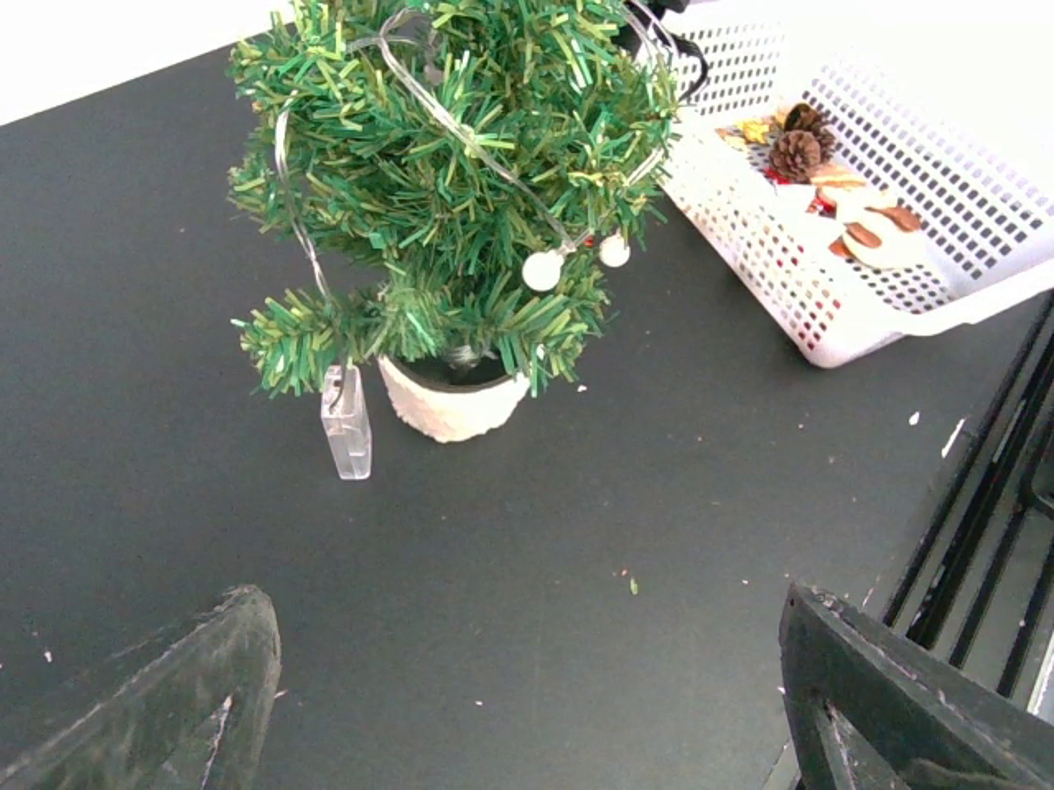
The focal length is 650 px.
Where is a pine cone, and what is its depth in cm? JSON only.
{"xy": [796, 157], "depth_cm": 58.5}
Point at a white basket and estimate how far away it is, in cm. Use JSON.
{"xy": [985, 214], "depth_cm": 53.2}
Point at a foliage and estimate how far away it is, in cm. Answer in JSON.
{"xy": [389, 193], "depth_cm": 24.4}
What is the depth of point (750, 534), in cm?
40.7
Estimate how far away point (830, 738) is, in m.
0.08
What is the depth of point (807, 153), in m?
0.59
